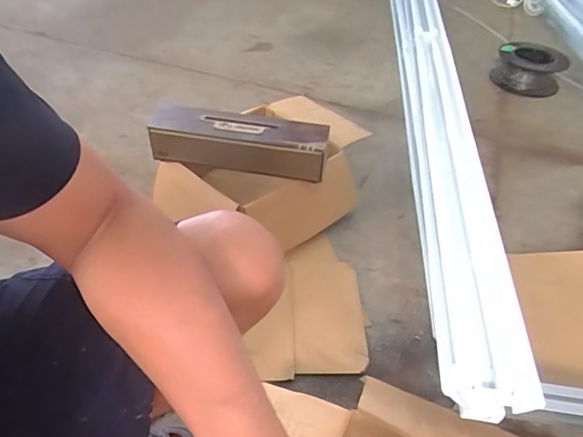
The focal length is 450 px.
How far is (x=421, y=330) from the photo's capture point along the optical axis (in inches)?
33.78

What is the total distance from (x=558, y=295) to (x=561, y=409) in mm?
301

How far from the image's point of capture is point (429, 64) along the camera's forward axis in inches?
63.46

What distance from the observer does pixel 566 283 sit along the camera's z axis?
86.4cm

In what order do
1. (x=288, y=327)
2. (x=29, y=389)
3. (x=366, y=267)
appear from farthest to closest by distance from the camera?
(x=366, y=267) > (x=288, y=327) > (x=29, y=389)

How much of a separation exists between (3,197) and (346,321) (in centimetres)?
65.3

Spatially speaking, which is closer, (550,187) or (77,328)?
(77,328)

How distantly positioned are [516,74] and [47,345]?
1807 mm

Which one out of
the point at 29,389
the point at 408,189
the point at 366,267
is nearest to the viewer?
the point at 29,389

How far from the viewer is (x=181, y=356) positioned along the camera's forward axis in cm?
30.1

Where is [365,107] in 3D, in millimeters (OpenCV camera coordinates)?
(260, -391, 1575)

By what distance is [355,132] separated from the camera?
112.2cm

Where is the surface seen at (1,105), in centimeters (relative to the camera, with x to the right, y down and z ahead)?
(-19.6, -7.6, 30.2)

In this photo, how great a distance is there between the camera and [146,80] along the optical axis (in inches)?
65.89

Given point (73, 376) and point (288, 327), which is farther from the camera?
point (288, 327)

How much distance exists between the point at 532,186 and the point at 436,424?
86.1 centimetres

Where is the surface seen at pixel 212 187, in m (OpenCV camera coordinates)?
(-0.178, -0.068, 1.002)

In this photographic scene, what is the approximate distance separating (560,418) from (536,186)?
32.23 inches

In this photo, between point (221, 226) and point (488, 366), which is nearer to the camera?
point (221, 226)

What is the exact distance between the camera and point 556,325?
824 millimetres

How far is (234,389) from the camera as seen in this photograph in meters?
0.29

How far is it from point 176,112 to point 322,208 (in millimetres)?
412

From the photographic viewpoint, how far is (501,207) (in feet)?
3.81
